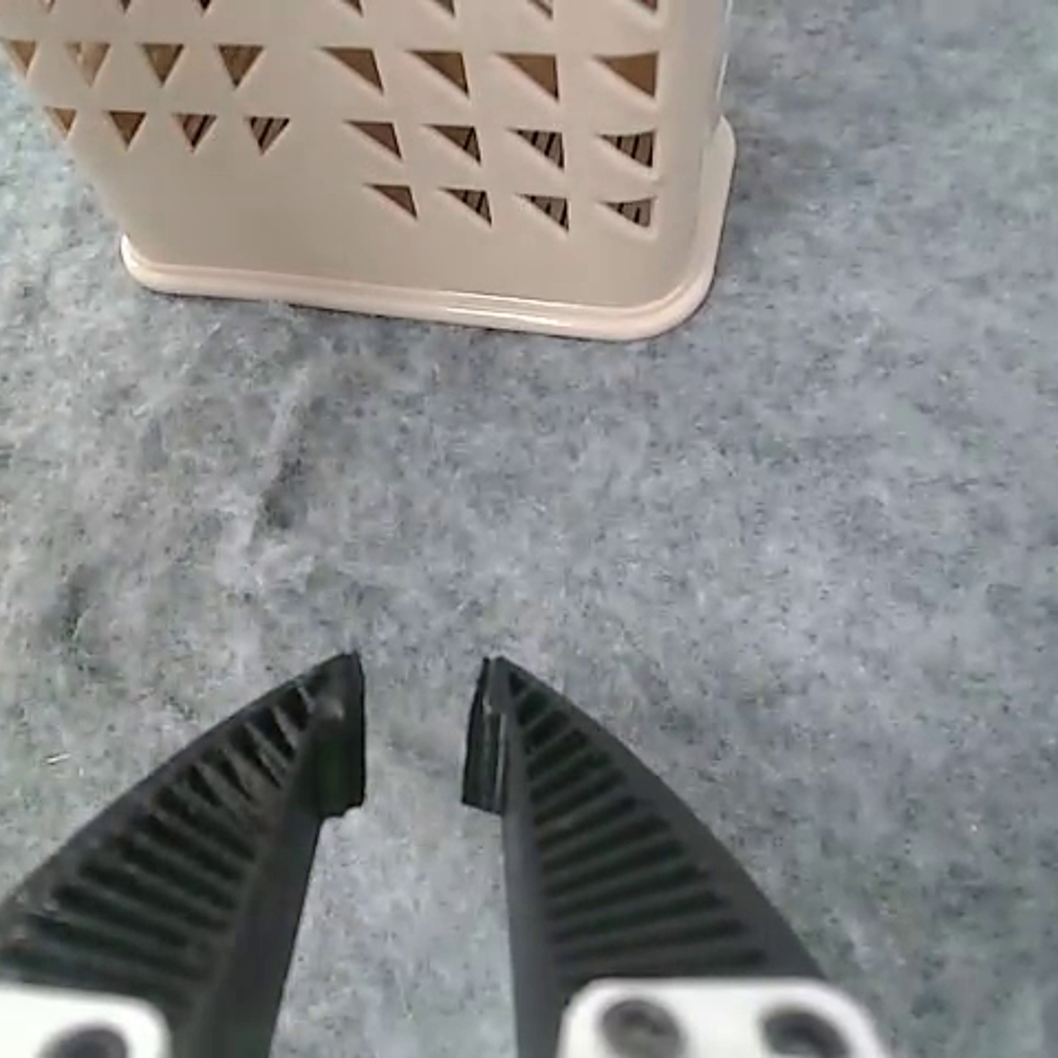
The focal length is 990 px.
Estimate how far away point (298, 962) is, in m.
0.165
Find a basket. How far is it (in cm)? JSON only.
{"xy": [435, 199], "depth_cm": 19.5}
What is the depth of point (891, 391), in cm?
19.6
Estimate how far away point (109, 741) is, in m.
0.189
